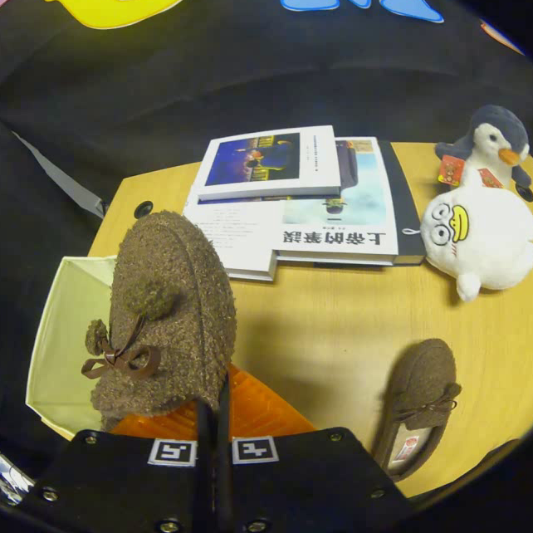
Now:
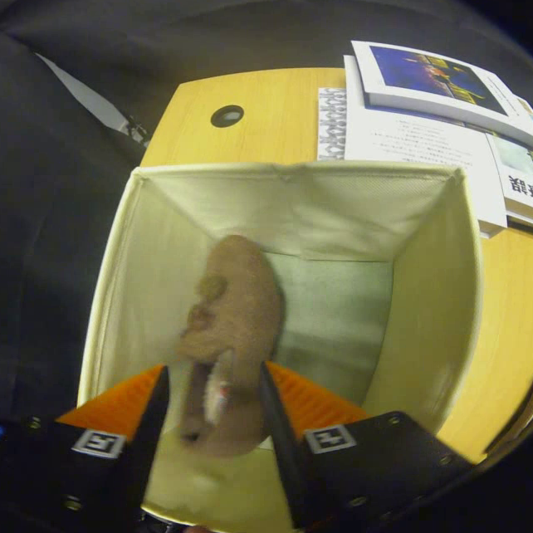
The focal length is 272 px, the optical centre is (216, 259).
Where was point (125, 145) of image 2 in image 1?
[93, 224]
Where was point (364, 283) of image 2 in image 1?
hidden
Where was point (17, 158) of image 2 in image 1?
[12, 229]
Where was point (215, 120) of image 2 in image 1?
[136, 213]
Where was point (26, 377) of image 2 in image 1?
[10, 395]
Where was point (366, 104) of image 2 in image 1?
[199, 200]
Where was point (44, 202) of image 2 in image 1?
[31, 263]
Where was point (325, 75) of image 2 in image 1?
hidden
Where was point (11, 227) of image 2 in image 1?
[6, 279]
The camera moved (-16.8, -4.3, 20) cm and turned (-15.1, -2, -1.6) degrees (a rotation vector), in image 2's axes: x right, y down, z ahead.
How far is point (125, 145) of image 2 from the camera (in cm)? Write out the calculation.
Same point in image 1: (93, 224)
Lens distortion: too large to triangulate
Depth ~ 76.3 cm
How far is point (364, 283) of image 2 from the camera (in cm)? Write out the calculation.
Same point in image 1: hidden, so can't triangulate
Depth ~ 23.8 cm
